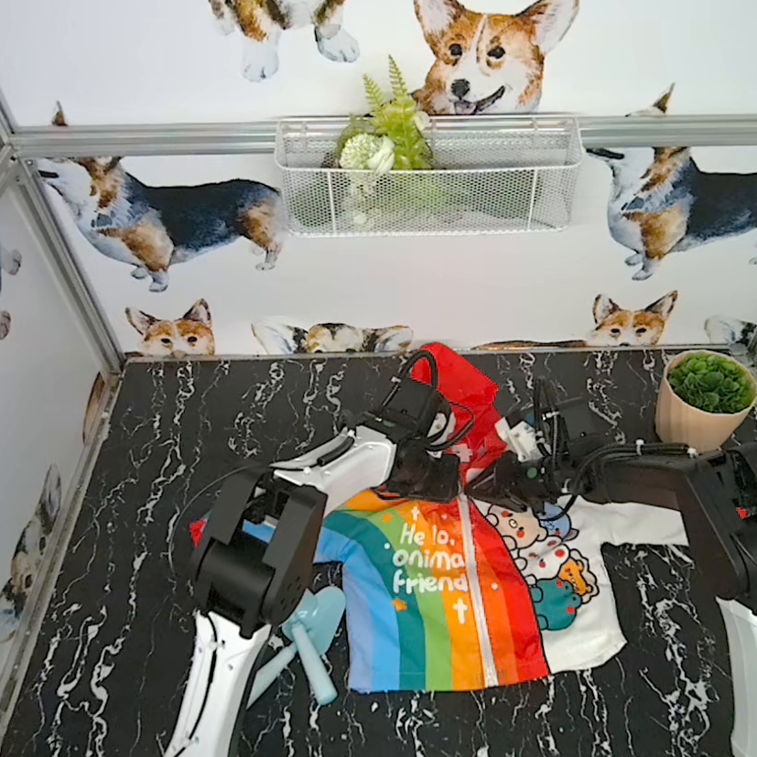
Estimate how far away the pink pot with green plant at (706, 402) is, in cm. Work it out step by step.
Physical span ≈ 14.4 cm
Edge pixels: (656, 402), (755, 402)
Span in pixels = 755 - 656 = 99 px
Focal length ≈ 680 px
Depth = focal length * physical span / span in pixels = 680 * 14.4 / 99 = 98.9 cm
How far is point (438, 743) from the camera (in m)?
0.82
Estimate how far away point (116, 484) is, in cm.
106.9
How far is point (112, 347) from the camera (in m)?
1.23
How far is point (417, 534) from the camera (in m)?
0.99
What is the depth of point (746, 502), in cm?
65.4
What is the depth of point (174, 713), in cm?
84.8
